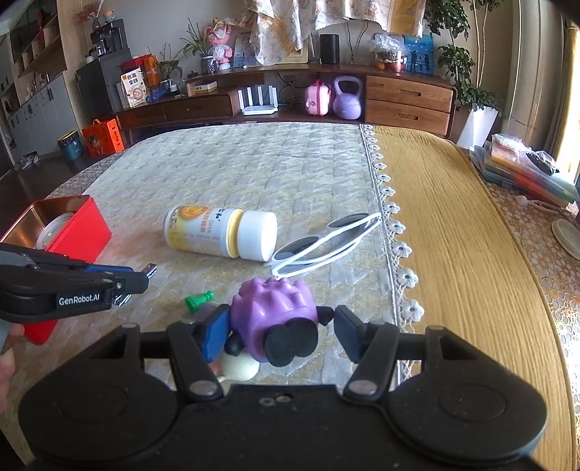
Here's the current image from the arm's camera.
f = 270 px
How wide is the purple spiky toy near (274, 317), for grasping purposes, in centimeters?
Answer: about 4 centimeters
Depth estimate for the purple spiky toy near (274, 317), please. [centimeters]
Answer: about 13 centimeters
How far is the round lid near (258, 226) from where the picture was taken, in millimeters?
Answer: about 222 millimeters
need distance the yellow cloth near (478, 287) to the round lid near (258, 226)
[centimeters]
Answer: about 21 centimeters
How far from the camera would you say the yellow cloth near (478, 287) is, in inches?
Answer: about 8 inches
